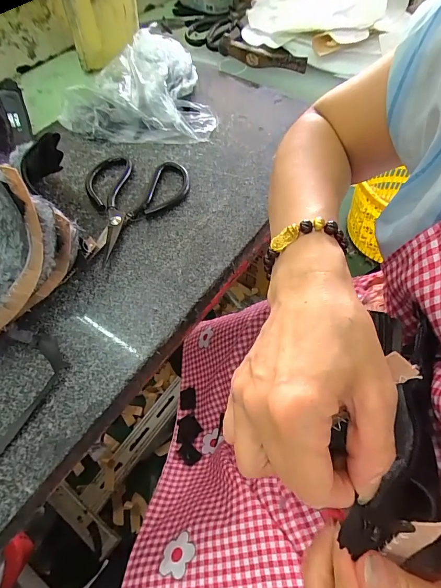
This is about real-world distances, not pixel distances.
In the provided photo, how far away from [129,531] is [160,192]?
2.748ft

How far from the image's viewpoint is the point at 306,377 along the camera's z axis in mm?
157

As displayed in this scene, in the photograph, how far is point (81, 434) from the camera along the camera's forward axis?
0.849 ft

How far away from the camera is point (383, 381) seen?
164 mm

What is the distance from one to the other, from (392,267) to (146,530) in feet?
1.278

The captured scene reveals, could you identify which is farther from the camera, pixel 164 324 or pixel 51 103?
pixel 51 103

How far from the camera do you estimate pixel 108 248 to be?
342mm

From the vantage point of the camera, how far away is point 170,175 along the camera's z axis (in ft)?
1.324

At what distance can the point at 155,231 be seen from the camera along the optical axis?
36.4 cm

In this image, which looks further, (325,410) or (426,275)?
(426,275)

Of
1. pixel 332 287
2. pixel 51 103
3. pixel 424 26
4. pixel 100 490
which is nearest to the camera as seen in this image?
pixel 332 287

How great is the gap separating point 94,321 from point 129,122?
0.262 m

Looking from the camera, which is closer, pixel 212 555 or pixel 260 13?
pixel 212 555

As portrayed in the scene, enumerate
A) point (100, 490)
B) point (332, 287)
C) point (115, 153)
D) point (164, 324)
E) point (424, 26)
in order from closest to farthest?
1. point (332, 287)
2. point (424, 26)
3. point (164, 324)
4. point (115, 153)
5. point (100, 490)

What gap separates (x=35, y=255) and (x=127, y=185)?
0.153 metres

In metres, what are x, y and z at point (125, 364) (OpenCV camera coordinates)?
(-0.080, 0.059, 0.287)

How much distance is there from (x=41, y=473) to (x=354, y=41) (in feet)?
2.183

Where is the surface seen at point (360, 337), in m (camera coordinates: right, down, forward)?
(0.069, 0.021, 0.168)

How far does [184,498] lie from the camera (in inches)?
16.62

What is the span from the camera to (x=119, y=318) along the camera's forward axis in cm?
30.9

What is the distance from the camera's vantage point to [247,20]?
58.5 cm

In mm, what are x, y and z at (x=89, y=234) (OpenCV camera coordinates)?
(-139, -63, 361)

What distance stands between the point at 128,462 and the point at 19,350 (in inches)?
28.41
